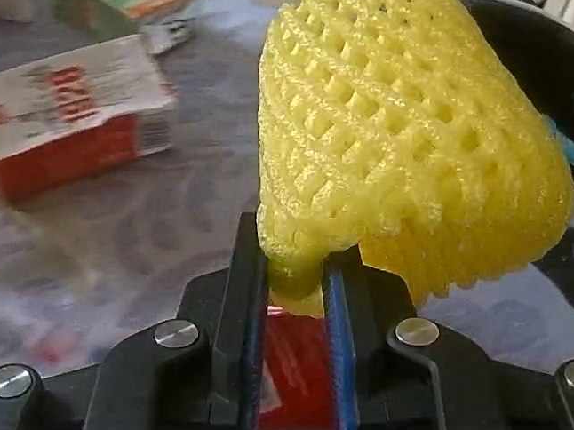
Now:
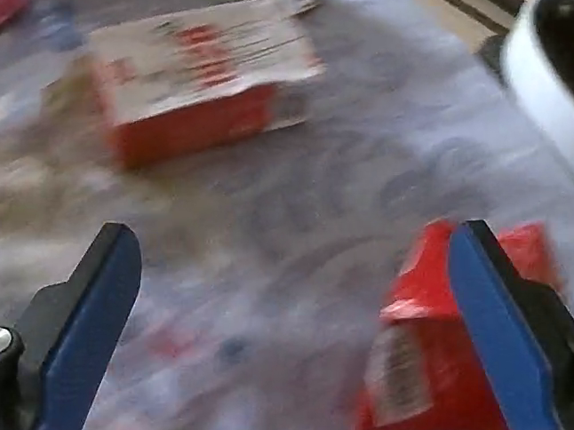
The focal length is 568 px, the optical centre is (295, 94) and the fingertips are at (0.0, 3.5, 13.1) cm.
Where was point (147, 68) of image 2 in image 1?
[19, 110]
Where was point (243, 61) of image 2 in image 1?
[105, 96]
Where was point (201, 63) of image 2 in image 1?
[66, 101]
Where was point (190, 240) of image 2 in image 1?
[66, 260]
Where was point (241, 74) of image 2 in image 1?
[102, 108]
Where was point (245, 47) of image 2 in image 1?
[107, 83]
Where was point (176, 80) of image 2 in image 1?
[45, 118]
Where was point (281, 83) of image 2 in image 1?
[139, 112]
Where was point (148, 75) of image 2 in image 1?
[20, 117]
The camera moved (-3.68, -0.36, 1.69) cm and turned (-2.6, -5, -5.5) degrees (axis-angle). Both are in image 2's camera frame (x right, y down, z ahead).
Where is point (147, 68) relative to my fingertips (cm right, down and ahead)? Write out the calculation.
In image 1: (19, 110)
Lens distortion: too large to triangulate
Depth by eye ≈ 19.5 cm
Right of the camera = (x - centre x) · depth / focal length = (147 - 295) · 19.5 / 568 = -5.1 cm
Down from the camera = (y - centre y) · depth / focal length = (68 - 94) · 19.5 / 568 = -0.9 cm
From the fingertips = (right, down, depth) - fingertips = (-5.1, -0.9, 19.5) - (0.0, 3.5, 13.1) = (-5.1, -4.4, 6.4) cm
If I closed now, would that point be between the fingertips? no
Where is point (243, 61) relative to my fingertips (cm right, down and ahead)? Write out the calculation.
In image 1: (105, 96)
Lens distortion: too large to triangulate
Depth by eye ≈ 20.7 cm
Right of the camera = (x - centre x) · depth / focal length = (243 - 295) · 20.7 / 568 = -1.9 cm
Down from the camera = (y - centre y) · depth / focal length = (61 - 94) · 20.7 / 568 = -1.2 cm
From the fingertips = (right, down, depth) - fingertips = (-1.9, -1.2, 20.7) - (0.0, 3.5, 13.1) = (-1.9, -4.7, 7.6) cm
If I closed now, would that point be between the fingertips? no
